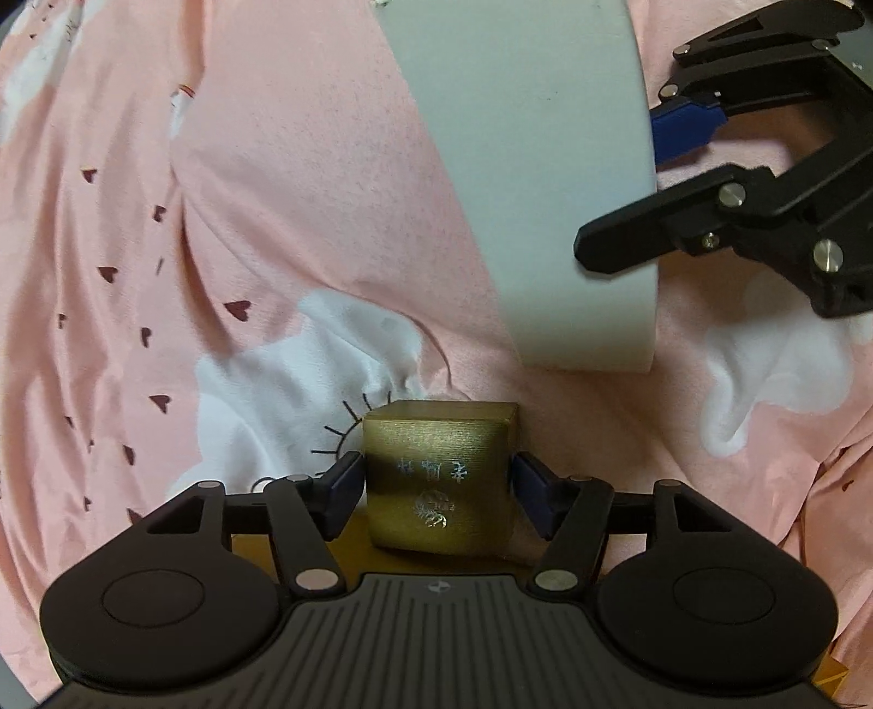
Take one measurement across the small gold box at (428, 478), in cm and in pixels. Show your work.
Real size ≈ 4.8 cm
Endpoints: (366, 478), (508, 478)
Size in pixels = 508 - 366 = 142 px
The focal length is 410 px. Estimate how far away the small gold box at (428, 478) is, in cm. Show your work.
Depth = focal length × real size / size in pixels = 410 × 4.8 / 142 = 13.9 cm
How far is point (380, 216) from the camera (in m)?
0.14
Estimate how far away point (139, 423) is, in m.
0.16
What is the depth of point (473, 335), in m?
0.16
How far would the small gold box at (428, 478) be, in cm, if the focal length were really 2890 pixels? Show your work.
Depth = focal length × real size / size in pixels = 2890 × 4.8 / 142 = 97.7 cm
